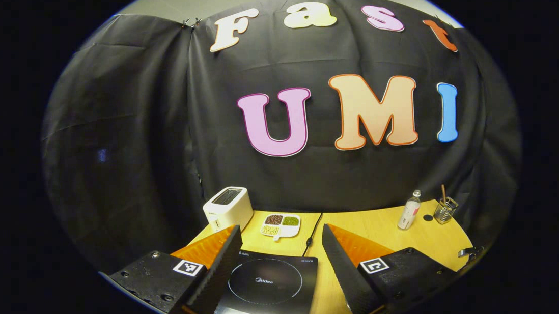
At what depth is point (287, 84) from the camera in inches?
20.44

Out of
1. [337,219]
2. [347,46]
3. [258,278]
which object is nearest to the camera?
[258,278]

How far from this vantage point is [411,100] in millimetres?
406

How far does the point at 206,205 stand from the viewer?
0.50 m

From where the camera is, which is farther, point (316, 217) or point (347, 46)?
point (316, 217)

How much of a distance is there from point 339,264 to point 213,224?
1.699ft

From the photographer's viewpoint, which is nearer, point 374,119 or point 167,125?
point 374,119

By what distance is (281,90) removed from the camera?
529 millimetres

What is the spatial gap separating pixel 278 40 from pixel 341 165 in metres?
0.59

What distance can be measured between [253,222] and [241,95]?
578mm

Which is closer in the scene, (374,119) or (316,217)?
(374,119)

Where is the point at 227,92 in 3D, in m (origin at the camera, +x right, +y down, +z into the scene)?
(-0.215, -0.305, 0.604)

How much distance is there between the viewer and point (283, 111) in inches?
21.85

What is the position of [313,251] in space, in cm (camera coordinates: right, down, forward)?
(10.9, 34.4, 43.0)

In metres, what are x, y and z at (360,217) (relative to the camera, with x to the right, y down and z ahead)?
(0.330, 0.278, 0.562)

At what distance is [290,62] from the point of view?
492 millimetres

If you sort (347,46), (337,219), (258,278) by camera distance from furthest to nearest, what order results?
(337,219)
(347,46)
(258,278)

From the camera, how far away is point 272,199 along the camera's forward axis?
661mm

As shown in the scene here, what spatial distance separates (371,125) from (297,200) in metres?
0.43

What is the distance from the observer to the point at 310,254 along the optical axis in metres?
0.42

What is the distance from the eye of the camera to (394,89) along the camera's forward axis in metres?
0.41

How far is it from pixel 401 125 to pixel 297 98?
38.8cm

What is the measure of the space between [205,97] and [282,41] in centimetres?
42.7
